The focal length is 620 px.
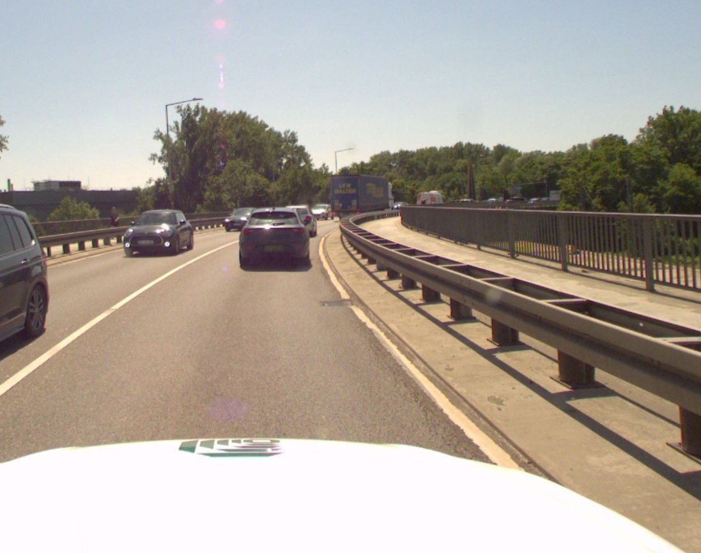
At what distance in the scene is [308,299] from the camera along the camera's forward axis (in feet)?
33.0

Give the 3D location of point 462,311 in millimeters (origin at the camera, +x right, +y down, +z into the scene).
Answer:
(1220, 378, 7744)

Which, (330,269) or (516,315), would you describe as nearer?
(516,315)

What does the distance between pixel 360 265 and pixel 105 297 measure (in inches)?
232

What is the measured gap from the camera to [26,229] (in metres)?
7.00

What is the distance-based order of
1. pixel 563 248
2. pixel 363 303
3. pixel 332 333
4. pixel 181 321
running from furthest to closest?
1. pixel 563 248
2. pixel 363 303
3. pixel 181 321
4. pixel 332 333

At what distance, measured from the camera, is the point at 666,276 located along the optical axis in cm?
1018

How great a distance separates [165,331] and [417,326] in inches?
117

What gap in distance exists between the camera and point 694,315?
290 inches

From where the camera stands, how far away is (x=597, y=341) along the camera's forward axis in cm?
427

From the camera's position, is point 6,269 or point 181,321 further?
point 181,321

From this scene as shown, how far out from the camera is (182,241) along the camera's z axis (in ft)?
64.8

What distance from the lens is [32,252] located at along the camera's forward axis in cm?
676

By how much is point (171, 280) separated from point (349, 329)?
5.90 meters

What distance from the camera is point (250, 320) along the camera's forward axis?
26.8 ft

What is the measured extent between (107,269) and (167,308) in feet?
21.2

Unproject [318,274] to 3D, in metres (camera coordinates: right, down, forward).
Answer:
(-0.77, -0.06, 13.42)

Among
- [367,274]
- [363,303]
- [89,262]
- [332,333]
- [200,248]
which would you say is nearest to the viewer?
[332,333]

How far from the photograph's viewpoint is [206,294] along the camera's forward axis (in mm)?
10700

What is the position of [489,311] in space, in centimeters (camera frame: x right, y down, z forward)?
(115, 29, 591)

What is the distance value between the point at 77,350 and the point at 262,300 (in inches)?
152

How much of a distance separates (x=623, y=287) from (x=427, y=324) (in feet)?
10.7

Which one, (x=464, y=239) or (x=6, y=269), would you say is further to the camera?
(x=464, y=239)
